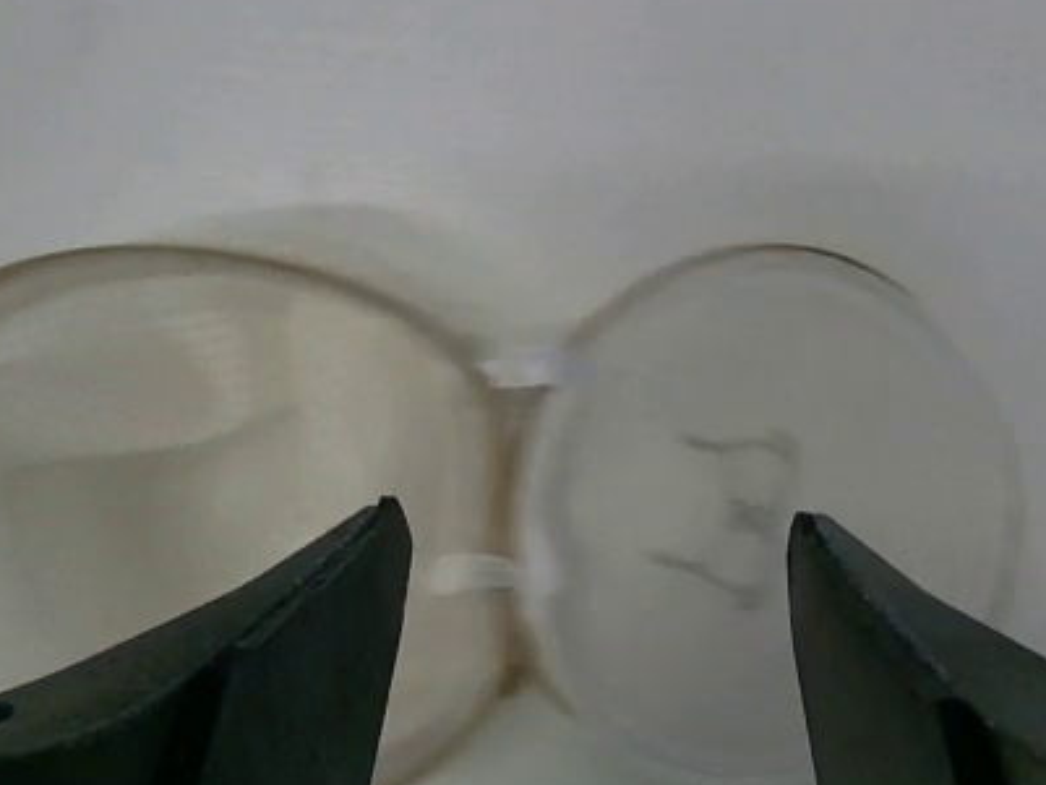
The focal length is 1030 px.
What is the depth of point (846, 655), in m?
0.111
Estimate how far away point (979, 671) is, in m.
0.087
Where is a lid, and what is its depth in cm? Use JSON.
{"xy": [757, 387], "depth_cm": 32.5}
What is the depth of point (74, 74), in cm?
31.5
